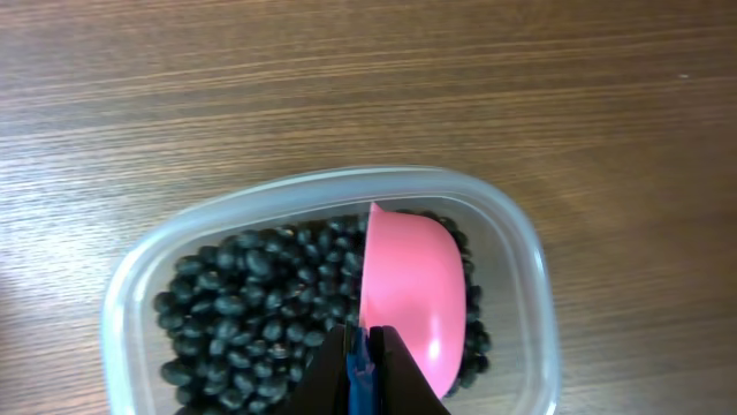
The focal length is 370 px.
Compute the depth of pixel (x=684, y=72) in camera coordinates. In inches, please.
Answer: Its depth is about 8.7in.
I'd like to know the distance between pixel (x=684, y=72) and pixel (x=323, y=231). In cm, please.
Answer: Estimated: 23.5cm.
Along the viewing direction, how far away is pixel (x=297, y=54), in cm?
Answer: It's roughly 20.4cm from the lens.
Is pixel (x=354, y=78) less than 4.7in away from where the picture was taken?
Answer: No.
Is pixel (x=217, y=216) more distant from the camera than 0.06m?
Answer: Yes.
